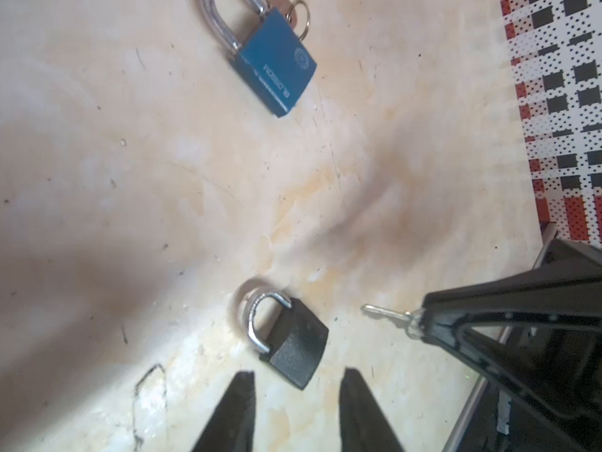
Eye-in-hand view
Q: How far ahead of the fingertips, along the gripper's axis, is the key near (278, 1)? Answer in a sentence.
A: Measured along the approach axis, the fingertips are short of the key near (278, 1) by 5.5 in.
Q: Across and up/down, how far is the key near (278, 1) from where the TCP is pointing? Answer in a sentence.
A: The gripper is lined up with the key near (278, 1) once it moves 0.3 in to the left and 4.0 in up.
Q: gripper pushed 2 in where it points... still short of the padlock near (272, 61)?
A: yep
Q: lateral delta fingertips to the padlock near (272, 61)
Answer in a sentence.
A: Seen from the wrist camera, the padlock near (272, 61) is offset from the fingertips by 0.4 in to the left.
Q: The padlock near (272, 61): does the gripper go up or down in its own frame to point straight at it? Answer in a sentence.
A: In the gripper frame, the vertical direction toward the padlock near (272, 61) is up.
